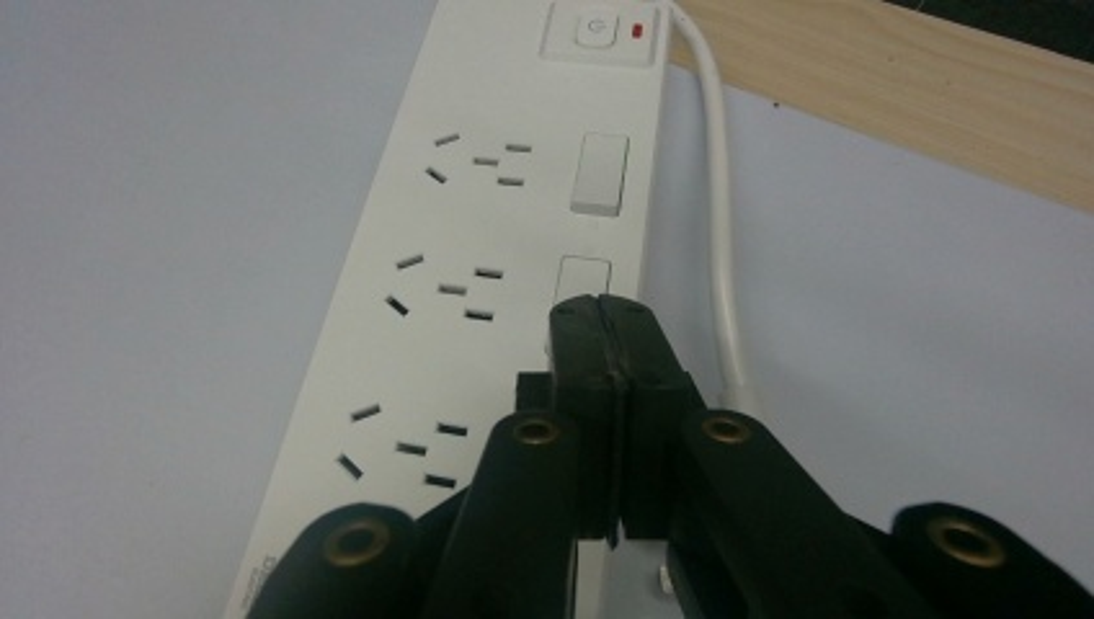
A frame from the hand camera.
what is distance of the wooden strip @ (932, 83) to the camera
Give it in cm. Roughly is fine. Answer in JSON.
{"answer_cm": 21}
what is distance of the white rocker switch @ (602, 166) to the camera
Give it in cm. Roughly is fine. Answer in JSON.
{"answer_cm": 17}
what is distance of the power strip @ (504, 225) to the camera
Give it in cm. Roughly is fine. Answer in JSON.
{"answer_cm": 16}
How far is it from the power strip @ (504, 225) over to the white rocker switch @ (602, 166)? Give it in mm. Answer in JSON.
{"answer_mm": 35}
